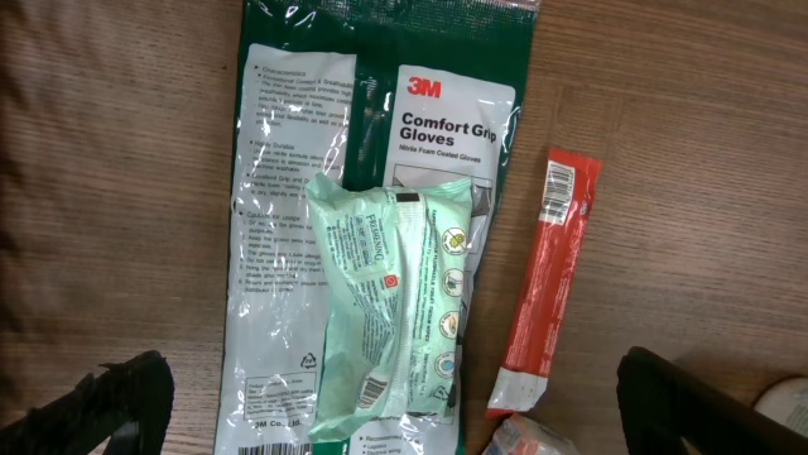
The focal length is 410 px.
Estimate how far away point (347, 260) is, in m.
0.18
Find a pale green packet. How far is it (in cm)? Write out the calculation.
Location: (392, 231)
Edge pixels: (389, 188), (389, 416)
Span in pixels = 416 - 188 = 228 px
True span ≈ 10.8 cm
Distance = focal length · true span / span in pixels = 410 · 10.8 / 228 = 19.4 cm
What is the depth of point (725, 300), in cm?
25.1
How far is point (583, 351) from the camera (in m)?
0.24
